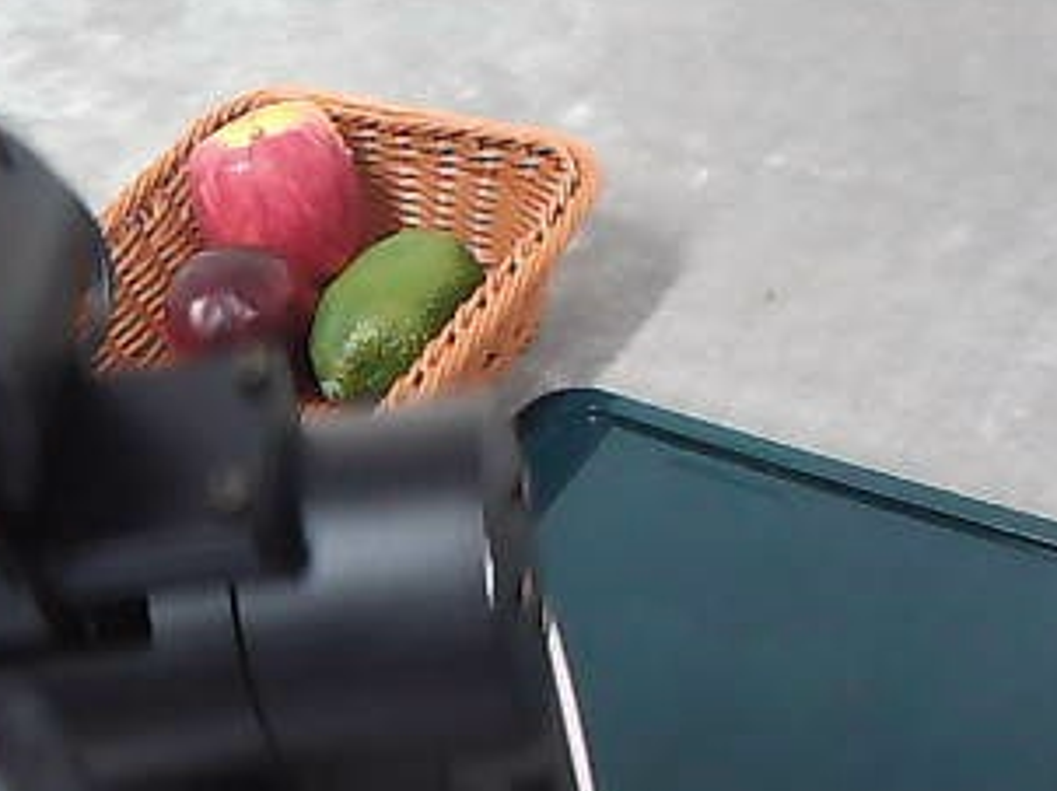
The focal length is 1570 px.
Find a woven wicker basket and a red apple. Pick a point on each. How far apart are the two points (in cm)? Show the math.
Woven wicker basket: pixel (502, 187), depth ≈ 62.1 cm
Red apple: pixel (267, 176), depth ≈ 61.8 cm
Offset in the image plane ≈ 9.2 cm
Depth offset = 62.1 − 61.8 = 0.3 cm
Total distance = √(offset in the image plane² + depth offset²) = √(9.2² + 0.3²) = 9.2 cm
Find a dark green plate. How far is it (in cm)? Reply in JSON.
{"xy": [939, 719], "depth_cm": 47.6}
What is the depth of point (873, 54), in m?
0.704
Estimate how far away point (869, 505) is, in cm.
53.4
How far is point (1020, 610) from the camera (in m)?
0.494
